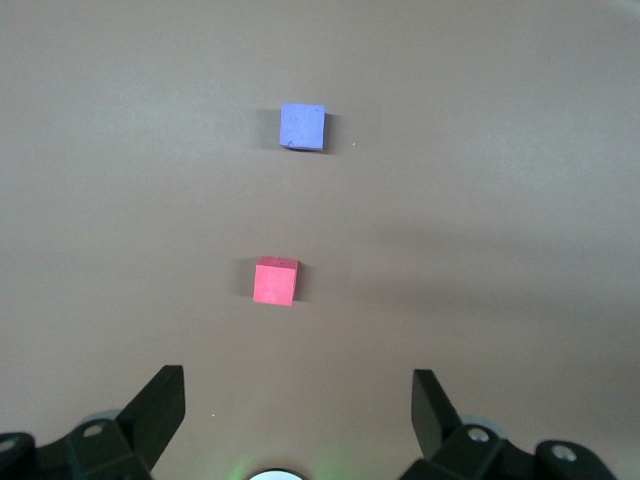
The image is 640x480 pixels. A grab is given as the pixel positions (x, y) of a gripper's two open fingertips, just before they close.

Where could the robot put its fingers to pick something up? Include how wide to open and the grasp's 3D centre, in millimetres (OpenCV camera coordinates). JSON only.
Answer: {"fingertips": [[252, 276], [302, 282]], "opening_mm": 81, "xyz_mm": [-73, 56, 620]}

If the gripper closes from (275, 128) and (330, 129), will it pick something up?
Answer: Yes

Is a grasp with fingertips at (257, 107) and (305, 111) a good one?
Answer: No

